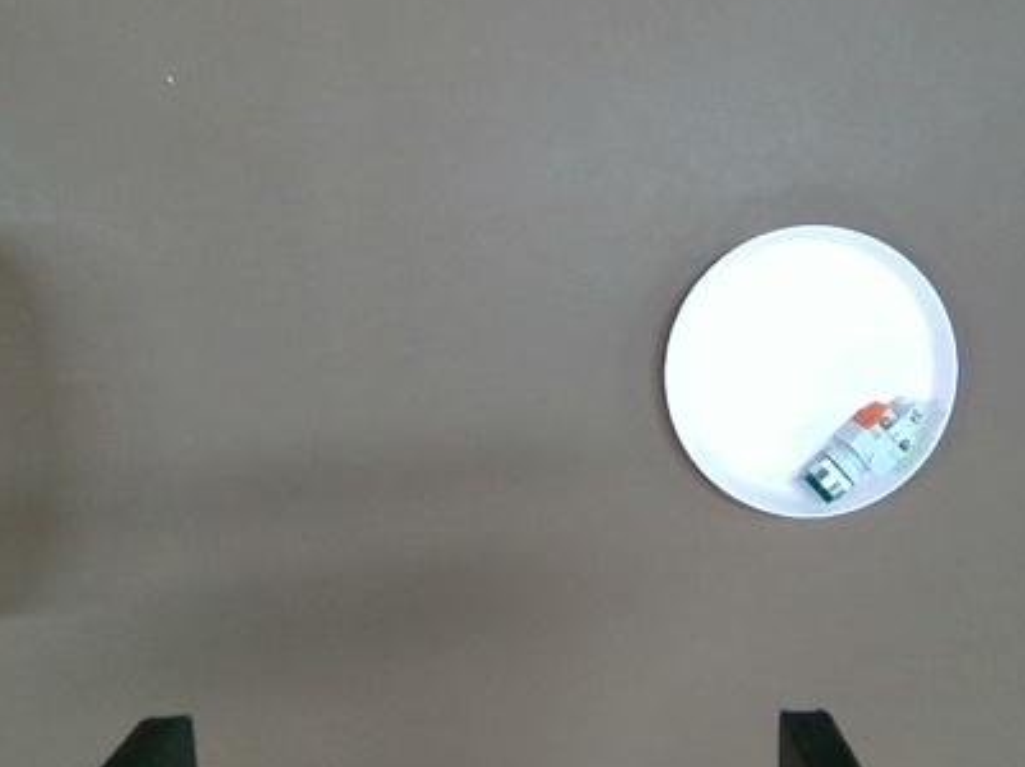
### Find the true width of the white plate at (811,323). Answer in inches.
7.3 in or so.

